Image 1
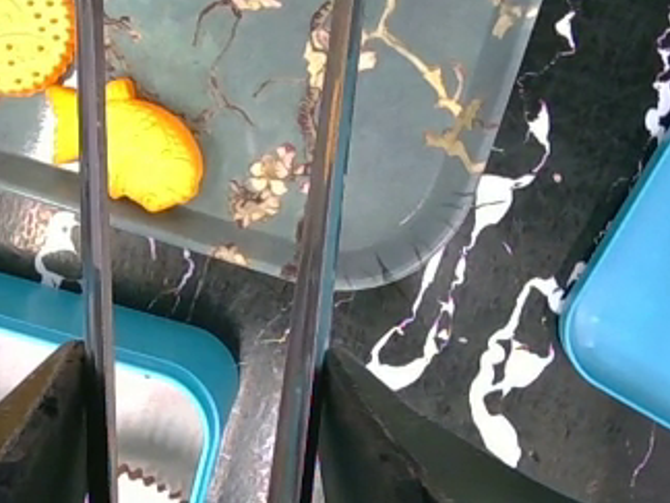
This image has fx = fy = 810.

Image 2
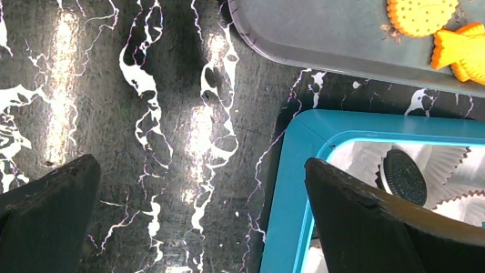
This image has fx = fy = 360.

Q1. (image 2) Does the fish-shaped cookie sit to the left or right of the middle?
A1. right

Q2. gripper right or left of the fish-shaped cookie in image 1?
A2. right

